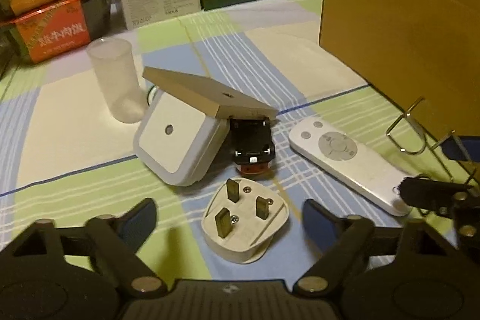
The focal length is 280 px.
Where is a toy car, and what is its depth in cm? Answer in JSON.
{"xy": [252, 147], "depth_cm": 20.6}
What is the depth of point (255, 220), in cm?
16.4
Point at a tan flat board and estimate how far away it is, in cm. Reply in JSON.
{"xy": [206, 95], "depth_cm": 20.0}
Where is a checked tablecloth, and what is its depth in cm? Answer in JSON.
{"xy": [46, 128], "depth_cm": 25.7}
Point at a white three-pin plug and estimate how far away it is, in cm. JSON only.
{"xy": [244, 224], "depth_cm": 16.2}
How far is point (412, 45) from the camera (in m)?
0.22
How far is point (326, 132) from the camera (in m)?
0.22
